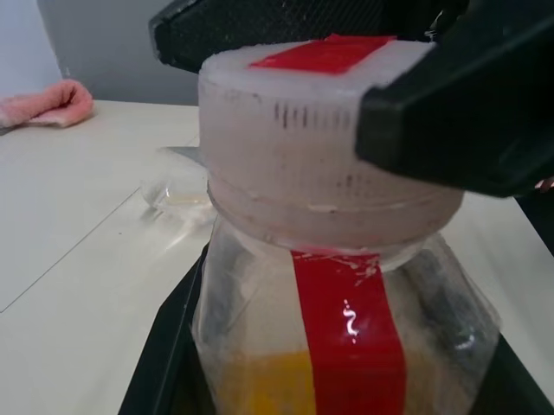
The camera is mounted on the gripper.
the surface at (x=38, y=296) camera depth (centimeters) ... 24.8
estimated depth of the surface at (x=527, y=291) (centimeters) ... 25.8
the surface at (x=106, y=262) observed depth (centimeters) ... 28.0
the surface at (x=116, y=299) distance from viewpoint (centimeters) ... 24.8
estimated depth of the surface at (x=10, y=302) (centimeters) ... 24.2
